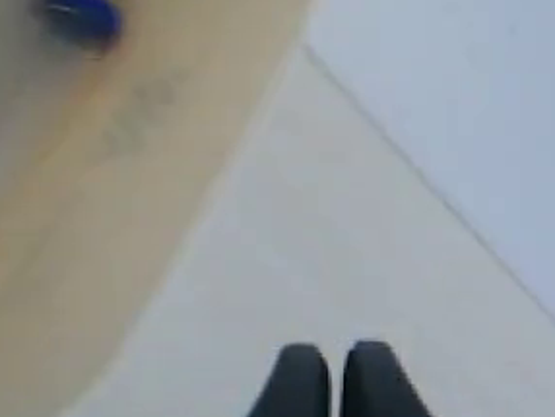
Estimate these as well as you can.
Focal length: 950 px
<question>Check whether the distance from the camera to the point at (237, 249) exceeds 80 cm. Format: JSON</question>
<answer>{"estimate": false}</answer>
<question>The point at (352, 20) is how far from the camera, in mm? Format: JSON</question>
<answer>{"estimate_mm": 524}</answer>
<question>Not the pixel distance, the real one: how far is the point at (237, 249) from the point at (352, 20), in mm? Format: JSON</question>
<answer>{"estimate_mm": 145}</answer>
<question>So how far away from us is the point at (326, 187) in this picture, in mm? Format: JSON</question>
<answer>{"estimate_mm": 530}</answer>
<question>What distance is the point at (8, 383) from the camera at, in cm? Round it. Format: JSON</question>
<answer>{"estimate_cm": 31}</answer>
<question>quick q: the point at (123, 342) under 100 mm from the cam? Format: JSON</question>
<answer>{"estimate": false}</answer>
